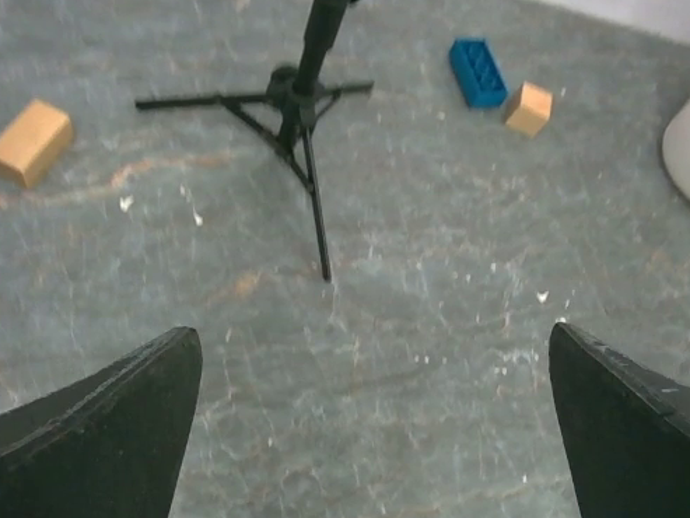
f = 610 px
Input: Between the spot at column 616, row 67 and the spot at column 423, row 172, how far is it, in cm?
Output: 29.3
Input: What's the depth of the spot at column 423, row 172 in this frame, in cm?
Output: 49.1
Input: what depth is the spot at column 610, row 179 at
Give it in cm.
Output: 54.8
